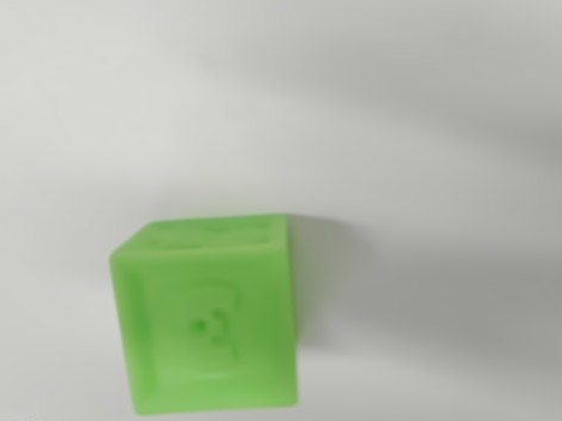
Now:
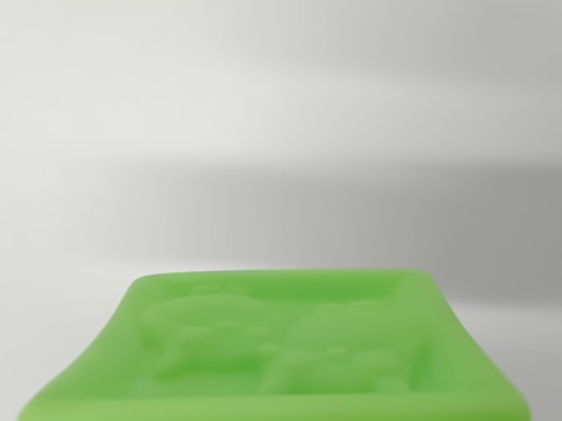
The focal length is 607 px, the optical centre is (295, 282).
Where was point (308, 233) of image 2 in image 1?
out of view
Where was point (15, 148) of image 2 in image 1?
[301, 148]
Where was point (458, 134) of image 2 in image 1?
out of view
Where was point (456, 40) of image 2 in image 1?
out of view
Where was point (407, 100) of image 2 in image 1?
out of view
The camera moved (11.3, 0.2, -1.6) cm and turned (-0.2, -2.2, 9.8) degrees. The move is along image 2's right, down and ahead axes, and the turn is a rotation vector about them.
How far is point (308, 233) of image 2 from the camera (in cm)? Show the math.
In image 1: out of view, so can't triangulate
Depth: about 25.1 cm
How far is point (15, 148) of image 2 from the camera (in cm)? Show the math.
In image 1: (301, 148)
Lens distortion: small
With the camera's turn undone = (301, 148) rotated by (0.2, 2.2, -9.8) degrees = (301, 145)
Disparity in x = 301 - 15 = 286 px
Pixels from centre = 301 - 295 = 6 px
Depth = (focal length * move right - pixels from centre * move ahead) / disparity = (607 * 11.3 - 6 * (-1.6)) / 286 = (6859.1 - (-9.6)) / 286 = 6868.7 / 286 = 24.0 cm
